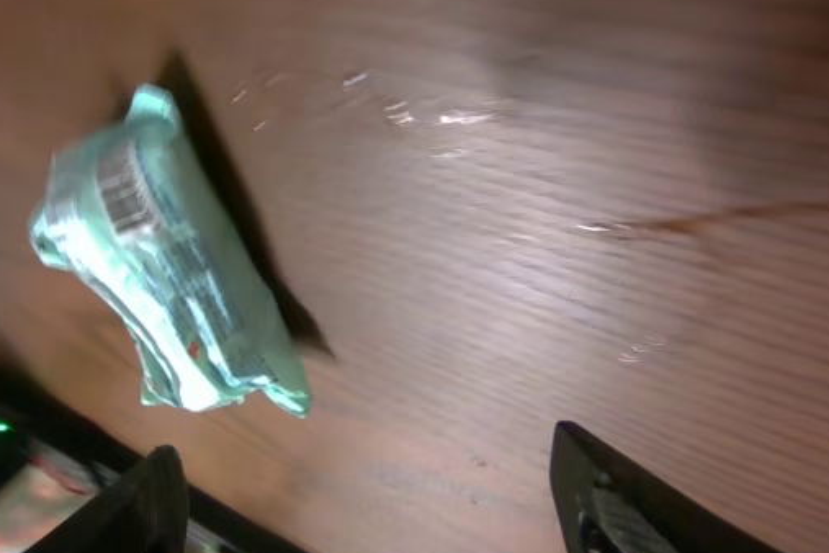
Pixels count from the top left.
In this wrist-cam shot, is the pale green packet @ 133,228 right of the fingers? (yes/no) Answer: No
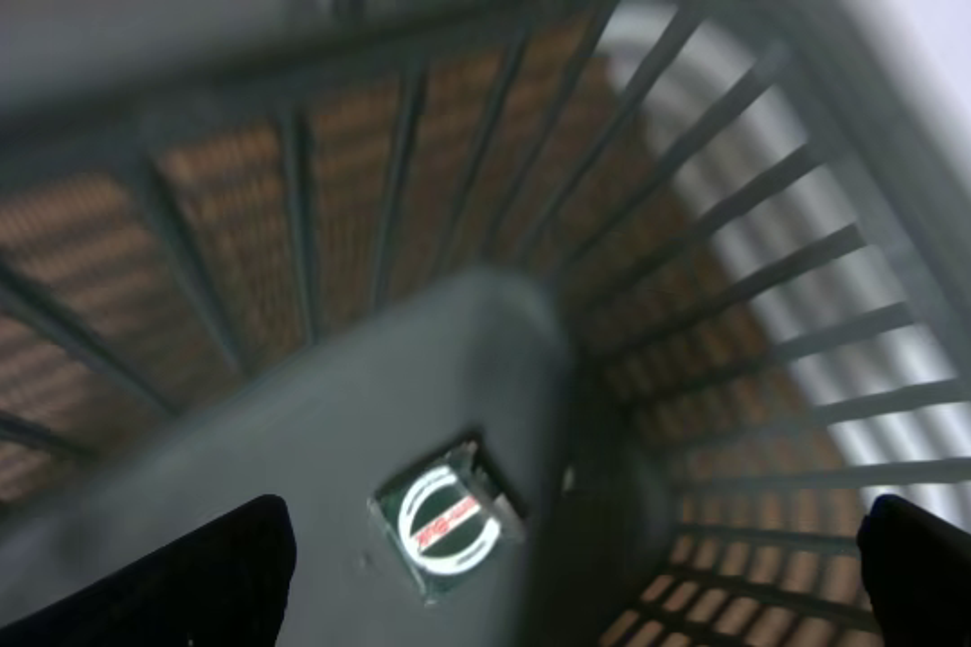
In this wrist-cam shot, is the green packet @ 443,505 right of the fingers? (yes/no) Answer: No
